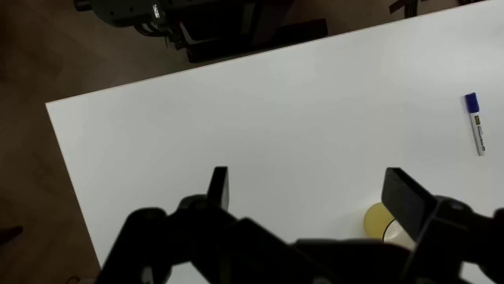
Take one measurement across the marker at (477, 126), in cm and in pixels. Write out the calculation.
Physical size ≈ 12.9 cm
Edge pixels: (469, 93), (484, 154)
Apparent size = sqrt((484 - 469)^2 + (154 - 93)^2) = 63 px
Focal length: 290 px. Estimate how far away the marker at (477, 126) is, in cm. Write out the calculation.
Distance = focal length * physical size / apparent size = 290 * 12.9 / 63 = 59.4 cm
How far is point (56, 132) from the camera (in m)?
0.532
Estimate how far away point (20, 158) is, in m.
1.276
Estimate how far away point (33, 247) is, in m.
1.332
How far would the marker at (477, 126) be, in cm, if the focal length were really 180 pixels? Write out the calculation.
Distance = focal length * physical size / apparent size = 180 * 12.9 / 63 = 36.9 cm
